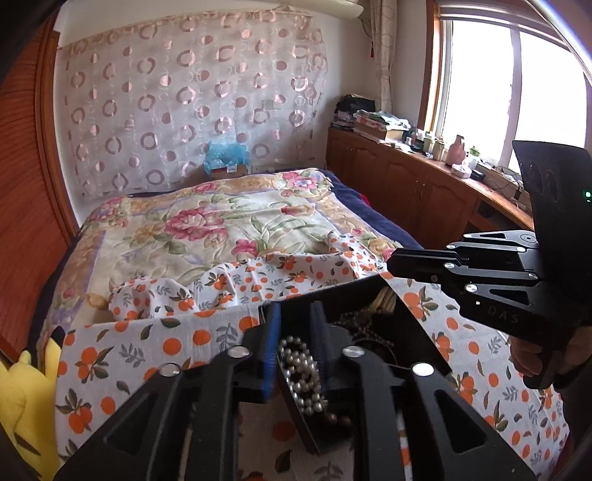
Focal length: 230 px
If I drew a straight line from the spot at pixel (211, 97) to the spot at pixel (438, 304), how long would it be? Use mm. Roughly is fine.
Around 1909 millimeters.
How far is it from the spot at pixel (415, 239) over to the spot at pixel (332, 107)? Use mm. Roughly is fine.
Around 1418 millimeters.
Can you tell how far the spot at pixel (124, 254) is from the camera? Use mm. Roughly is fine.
Around 693 millimeters.
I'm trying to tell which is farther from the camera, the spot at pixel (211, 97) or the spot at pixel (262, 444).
The spot at pixel (211, 97).
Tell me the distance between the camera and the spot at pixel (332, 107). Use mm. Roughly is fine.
Around 1816 millimeters.
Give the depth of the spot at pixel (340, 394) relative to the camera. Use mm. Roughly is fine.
Around 66 millimeters.
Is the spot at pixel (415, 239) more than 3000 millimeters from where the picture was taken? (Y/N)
N.
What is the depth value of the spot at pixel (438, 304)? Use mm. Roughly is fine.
Around 264 millimeters.
